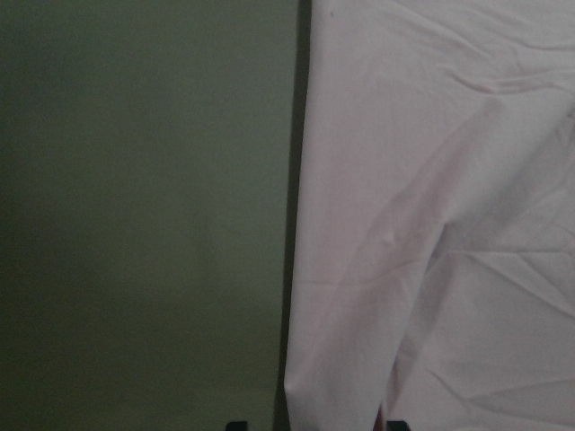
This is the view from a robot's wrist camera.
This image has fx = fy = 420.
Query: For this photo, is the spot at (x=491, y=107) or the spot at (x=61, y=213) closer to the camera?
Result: spot at (x=61, y=213)
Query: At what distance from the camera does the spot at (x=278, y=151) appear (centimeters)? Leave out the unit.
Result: 21.5
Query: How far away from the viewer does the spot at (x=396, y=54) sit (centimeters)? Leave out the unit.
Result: 23.8
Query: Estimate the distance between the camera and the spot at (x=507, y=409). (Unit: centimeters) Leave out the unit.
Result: 21.5
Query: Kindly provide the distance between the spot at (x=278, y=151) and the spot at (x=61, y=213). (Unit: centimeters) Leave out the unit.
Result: 10.6
